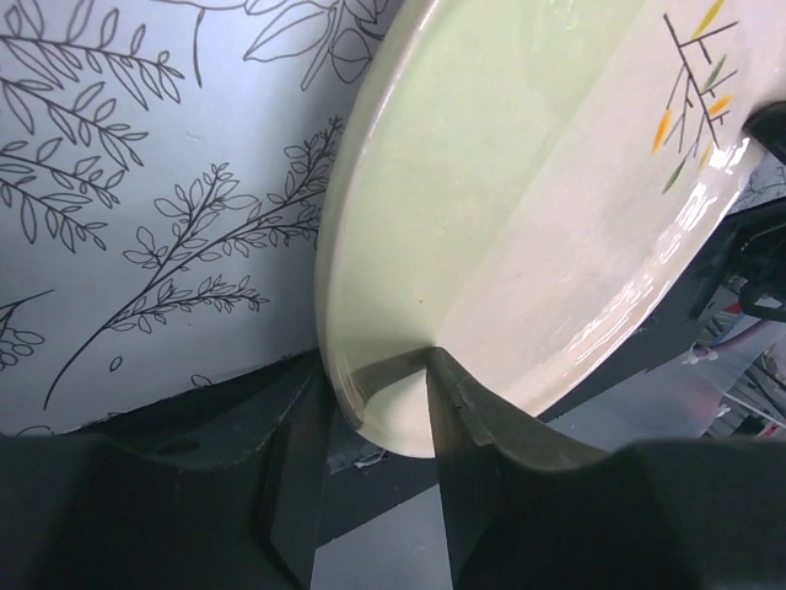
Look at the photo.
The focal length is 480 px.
Q: how far are the fingertips from the cream plate @ (544, 156), in centimetres? Leave out the unit.
8

